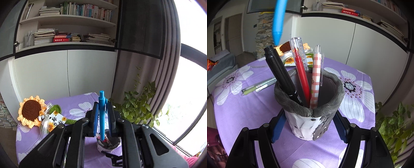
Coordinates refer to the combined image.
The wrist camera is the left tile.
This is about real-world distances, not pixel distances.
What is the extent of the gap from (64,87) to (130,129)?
2.346 ft

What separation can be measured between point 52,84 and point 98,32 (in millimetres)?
847

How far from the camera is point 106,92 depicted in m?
1.005

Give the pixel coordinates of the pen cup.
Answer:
[108, 146]

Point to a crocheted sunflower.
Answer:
(30,112)

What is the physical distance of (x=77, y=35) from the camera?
2.255 feet

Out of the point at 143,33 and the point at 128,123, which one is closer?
the point at 128,123

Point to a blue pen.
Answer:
(102, 116)

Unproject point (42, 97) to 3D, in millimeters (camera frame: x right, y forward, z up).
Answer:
(-566, 564, -125)

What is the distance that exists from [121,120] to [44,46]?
687 millimetres

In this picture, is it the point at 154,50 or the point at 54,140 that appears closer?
the point at 54,140

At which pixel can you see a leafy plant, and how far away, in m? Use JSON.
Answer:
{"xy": [137, 109], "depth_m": 0.635}

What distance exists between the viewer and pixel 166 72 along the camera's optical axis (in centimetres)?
49.6

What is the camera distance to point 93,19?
55.6cm

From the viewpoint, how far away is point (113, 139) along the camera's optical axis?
210 millimetres

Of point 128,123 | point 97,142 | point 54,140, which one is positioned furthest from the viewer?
point 97,142

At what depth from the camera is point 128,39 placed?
0.665m

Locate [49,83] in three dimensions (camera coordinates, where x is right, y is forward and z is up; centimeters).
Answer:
(-46.6, 56.3, 0.8)

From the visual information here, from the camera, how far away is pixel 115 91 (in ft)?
3.456

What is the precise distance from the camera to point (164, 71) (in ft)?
1.656

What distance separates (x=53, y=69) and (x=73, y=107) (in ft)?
1.184
